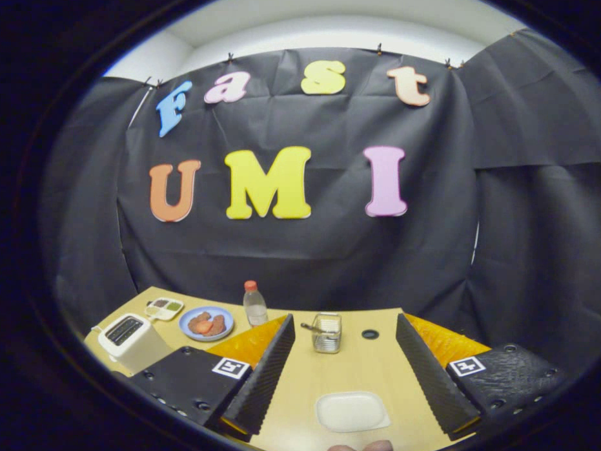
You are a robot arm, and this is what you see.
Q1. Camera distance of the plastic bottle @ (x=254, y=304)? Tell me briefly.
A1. The plastic bottle @ (x=254, y=304) has a depth from the camera of 20 inches.

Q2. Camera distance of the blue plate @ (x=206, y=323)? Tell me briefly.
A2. The blue plate @ (x=206, y=323) has a depth from the camera of 23 inches.

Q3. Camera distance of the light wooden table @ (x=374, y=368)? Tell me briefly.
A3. The light wooden table @ (x=374, y=368) has a depth from the camera of 15 inches.

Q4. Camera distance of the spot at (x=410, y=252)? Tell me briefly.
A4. The spot at (x=410, y=252) has a depth from the camera of 29 inches.

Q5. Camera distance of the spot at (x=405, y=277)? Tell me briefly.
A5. The spot at (x=405, y=277) has a depth from the camera of 30 inches.

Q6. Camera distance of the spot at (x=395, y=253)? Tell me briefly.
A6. The spot at (x=395, y=253) has a depth from the camera of 30 inches.

